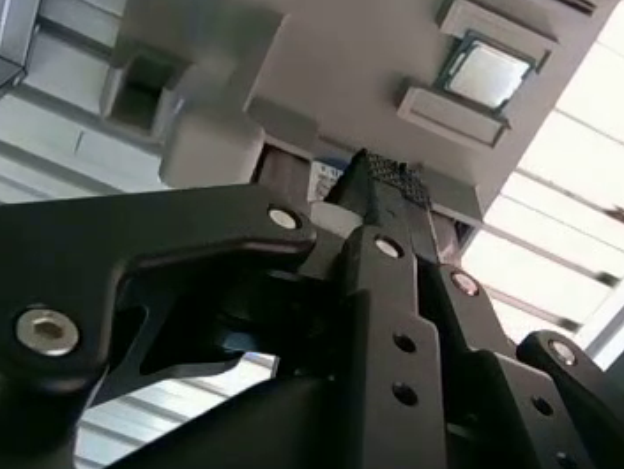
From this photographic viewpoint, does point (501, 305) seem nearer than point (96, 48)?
No

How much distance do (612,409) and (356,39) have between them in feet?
0.872

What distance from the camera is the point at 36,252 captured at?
0.278 ft

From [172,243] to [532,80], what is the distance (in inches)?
11.49

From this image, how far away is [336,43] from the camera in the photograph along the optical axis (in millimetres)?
346

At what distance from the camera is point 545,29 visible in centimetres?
33.3

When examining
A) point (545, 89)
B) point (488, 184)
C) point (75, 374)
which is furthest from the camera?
point (488, 184)

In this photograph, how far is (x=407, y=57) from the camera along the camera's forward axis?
347 millimetres

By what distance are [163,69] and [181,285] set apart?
26.6 centimetres

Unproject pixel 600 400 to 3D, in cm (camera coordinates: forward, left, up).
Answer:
(11.1, -4.7, -2.7)

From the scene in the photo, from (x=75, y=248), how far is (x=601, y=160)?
1.146 ft

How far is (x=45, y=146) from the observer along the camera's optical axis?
398 millimetres

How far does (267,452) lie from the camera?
79 mm

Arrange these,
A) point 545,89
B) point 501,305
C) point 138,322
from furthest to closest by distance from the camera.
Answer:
point 501,305
point 545,89
point 138,322

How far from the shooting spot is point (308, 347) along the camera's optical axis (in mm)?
113

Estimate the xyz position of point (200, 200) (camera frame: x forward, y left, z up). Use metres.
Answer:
(0.111, 0.017, 0.005)

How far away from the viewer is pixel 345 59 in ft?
1.147

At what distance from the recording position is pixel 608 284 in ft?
1.389

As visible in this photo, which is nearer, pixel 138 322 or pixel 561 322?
pixel 138 322

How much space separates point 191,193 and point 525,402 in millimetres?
59

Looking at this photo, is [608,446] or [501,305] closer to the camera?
[608,446]

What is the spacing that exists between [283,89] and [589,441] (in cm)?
28.0

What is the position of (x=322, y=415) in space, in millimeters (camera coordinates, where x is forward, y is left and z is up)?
(88, -1, -23)
